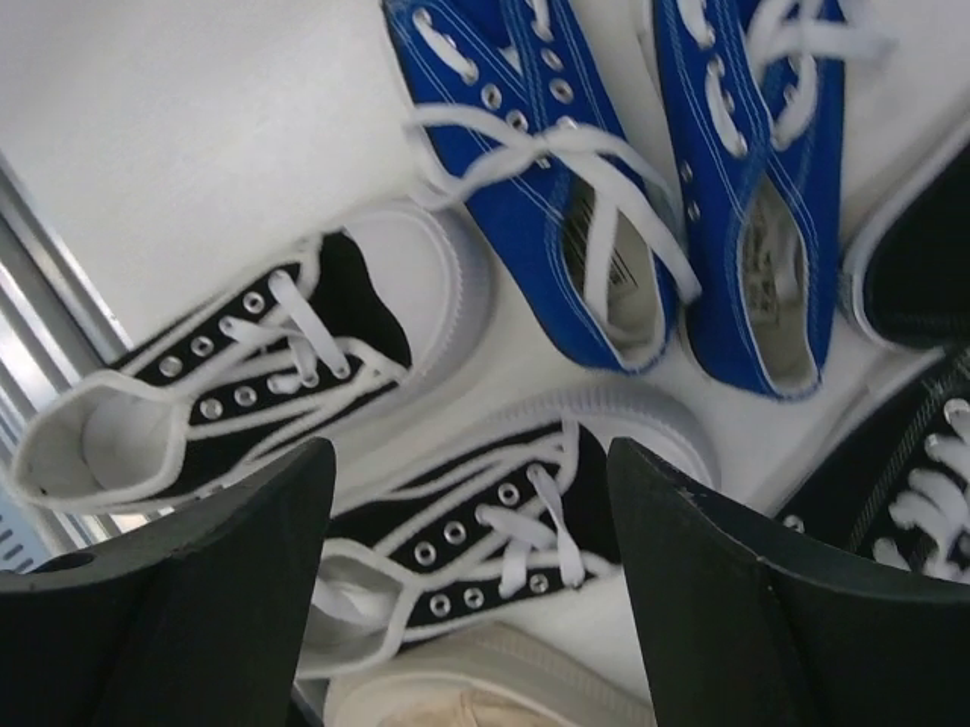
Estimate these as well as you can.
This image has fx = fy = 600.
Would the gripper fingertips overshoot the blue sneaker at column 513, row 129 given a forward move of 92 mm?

nope

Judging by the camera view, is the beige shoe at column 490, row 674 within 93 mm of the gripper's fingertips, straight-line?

nope

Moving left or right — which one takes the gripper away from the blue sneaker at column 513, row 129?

left

